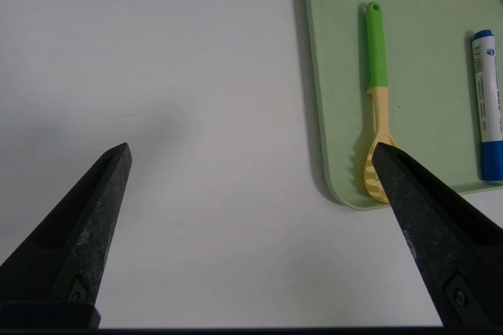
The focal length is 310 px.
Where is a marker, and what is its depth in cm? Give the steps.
Location: (484, 43)
Edges: (483, 29), (494, 180)
Size in pixels = √((494 - 483)² + (180 - 29)²) = 151 px
Real size ≈ 14.3 cm
Distance from the camera = focal length · real size / size in pixels = 310 · 14.3 / 151 = 29.4 cm
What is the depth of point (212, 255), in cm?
23.7
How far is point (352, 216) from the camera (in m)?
0.266
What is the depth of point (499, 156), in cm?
28.5
